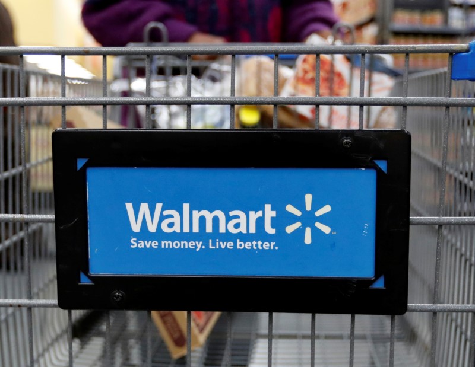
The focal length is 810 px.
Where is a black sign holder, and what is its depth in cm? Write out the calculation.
Position in the image: (234, 156)
Edge pixels: (56, 215), (406, 221)
Size in the image = sqrt((406 - 56)^2 + (221 - 215)^2) = 350 px
True size ≈ 30.2 cm
Depth = focal length * true size / size in the image = 810 * 30.2 / 350 = 69.9 cm
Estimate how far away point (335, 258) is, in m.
0.698
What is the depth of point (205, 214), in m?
0.694
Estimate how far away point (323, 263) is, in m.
0.699
